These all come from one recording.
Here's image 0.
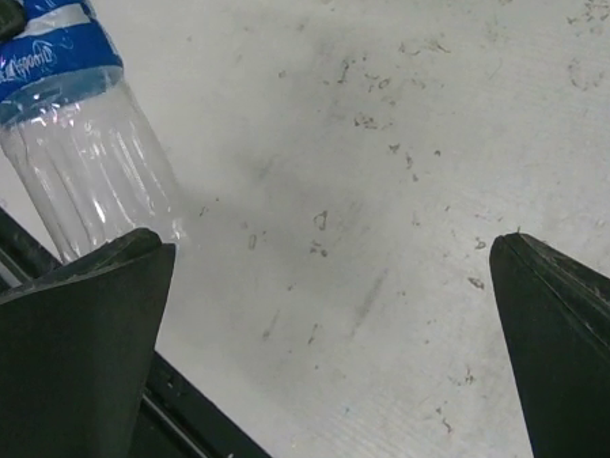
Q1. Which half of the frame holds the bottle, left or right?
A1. Left

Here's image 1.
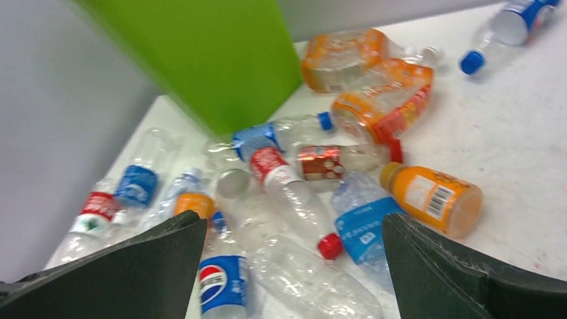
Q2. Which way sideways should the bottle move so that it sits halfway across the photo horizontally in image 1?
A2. Left

